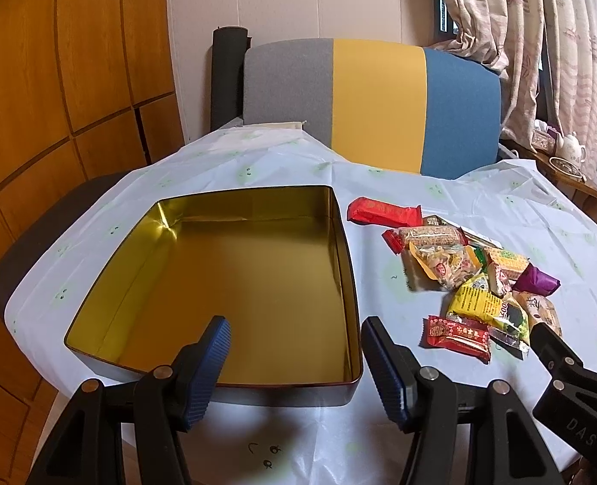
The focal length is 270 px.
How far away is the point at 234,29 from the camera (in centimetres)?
91.3

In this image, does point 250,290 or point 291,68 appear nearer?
point 250,290

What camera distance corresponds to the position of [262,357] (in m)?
0.224

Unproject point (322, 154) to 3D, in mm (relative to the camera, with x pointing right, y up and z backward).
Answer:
(60, 215, -615)

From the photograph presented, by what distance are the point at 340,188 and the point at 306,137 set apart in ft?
1.510

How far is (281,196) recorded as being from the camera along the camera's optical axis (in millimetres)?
372

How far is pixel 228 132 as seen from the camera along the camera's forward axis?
87.1 centimetres

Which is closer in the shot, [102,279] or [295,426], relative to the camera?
[295,426]

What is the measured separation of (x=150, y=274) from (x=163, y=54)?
1376 mm

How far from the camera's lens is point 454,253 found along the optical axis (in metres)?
0.287

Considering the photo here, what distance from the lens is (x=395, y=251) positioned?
1.071ft

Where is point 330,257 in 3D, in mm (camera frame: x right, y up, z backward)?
(40, -19, -325)

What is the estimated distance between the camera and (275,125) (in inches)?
36.79

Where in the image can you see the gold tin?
(346, 259)

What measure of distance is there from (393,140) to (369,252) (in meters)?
0.801

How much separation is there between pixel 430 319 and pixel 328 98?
0.947 meters

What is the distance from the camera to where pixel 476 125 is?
0.834 m

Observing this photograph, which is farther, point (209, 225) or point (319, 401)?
point (209, 225)
